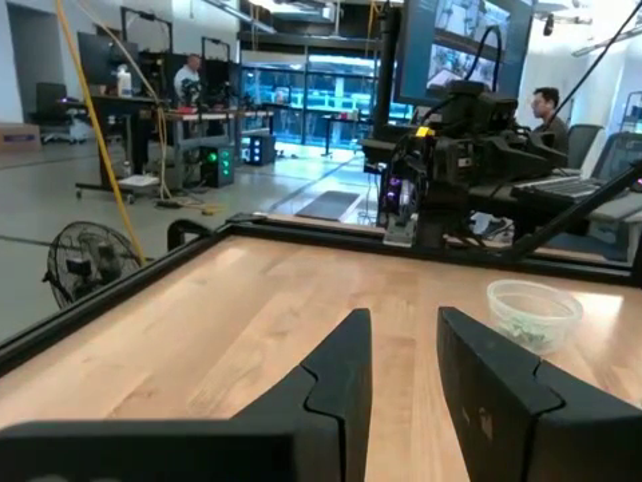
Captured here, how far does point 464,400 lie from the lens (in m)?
0.083

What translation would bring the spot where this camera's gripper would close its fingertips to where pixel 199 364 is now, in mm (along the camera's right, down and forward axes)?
(-133, 97, 311)

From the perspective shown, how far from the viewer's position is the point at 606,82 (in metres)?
4.567

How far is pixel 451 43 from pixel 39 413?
1334 millimetres

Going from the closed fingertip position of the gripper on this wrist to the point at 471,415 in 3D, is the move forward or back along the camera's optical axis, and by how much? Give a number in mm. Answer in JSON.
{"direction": "back", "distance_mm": 28}

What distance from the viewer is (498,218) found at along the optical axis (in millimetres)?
1070

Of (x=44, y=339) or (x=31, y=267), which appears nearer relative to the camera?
(x=44, y=339)

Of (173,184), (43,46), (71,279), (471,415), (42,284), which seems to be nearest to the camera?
(471,415)

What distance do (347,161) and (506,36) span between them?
4.066 metres

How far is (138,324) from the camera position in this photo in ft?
1.583

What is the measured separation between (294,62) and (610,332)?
17.829ft

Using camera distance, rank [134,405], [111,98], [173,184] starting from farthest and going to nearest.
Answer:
1. [173,184]
2. [111,98]
3. [134,405]

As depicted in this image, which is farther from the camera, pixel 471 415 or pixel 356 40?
pixel 356 40

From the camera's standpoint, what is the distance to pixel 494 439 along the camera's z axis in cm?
6.9

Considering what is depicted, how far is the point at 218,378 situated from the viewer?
399mm

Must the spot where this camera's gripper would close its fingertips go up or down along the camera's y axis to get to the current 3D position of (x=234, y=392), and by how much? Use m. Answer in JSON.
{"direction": "down", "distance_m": 0.111}

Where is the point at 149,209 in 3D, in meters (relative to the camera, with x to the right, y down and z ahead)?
(-1.584, -0.291, 4.183)

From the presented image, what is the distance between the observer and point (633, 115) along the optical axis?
4.444m

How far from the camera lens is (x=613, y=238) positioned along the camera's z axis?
0.980 meters

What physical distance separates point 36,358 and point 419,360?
36.0cm

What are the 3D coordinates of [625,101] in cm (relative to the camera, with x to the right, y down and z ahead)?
(336.0, -154.8, 447.2)

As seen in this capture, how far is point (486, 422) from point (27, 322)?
258.8cm

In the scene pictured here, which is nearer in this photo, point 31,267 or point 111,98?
point 31,267

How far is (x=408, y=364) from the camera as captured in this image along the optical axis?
0.430 metres

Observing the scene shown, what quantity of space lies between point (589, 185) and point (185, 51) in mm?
5266

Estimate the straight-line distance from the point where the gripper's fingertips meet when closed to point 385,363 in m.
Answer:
0.343

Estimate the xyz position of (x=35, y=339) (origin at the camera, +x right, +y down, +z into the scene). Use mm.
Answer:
(-261, 91, 420)
